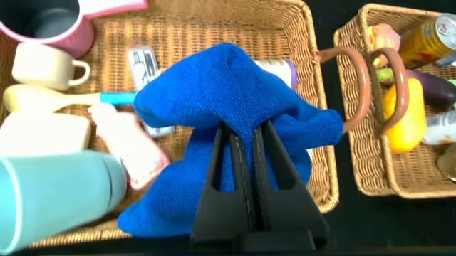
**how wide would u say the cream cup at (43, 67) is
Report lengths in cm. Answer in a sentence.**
The span of the cream cup at (43, 67) from edge to edge is 4.5 cm.

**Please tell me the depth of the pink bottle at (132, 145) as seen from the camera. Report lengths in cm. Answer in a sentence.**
The estimated depth of the pink bottle at (132, 145) from the camera is 26.5 cm.

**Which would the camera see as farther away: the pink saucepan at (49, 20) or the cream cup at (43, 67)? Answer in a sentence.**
Of the pink saucepan at (49, 20) and the cream cup at (43, 67), the one sitting further away is the pink saucepan.

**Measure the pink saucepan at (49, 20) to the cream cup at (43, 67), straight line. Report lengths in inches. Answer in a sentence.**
The distance from the pink saucepan at (49, 20) to the cream cup at (43, 67) is 3.2 in.

